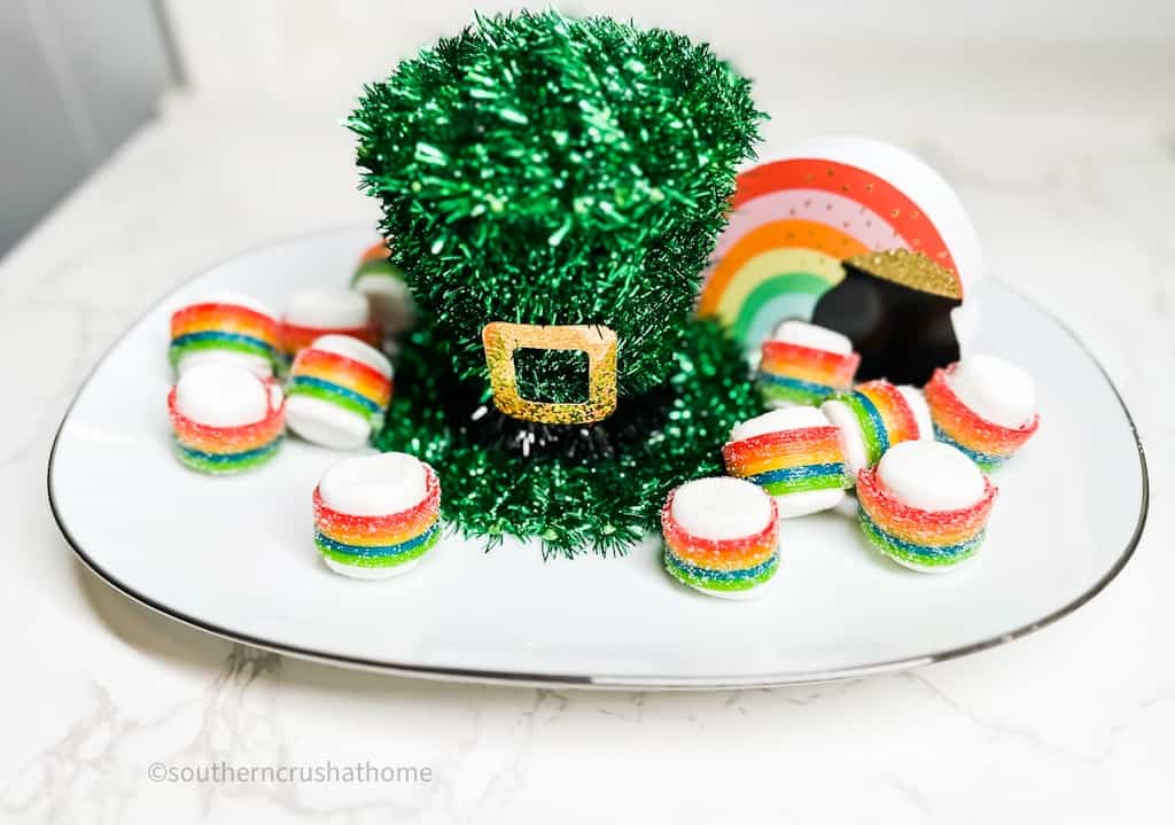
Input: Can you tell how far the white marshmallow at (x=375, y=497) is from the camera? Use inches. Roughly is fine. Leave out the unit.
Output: 14
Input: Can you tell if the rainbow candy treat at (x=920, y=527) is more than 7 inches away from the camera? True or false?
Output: True.
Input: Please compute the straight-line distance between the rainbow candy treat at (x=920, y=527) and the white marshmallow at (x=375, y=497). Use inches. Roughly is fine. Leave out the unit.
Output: 5
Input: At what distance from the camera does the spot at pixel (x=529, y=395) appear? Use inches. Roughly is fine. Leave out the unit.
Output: 16
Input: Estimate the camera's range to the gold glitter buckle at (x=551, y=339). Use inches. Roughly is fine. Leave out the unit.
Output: 15
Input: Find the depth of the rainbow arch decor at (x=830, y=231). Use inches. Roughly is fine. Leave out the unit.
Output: 17
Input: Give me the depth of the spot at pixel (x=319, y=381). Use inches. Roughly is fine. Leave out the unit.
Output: 16
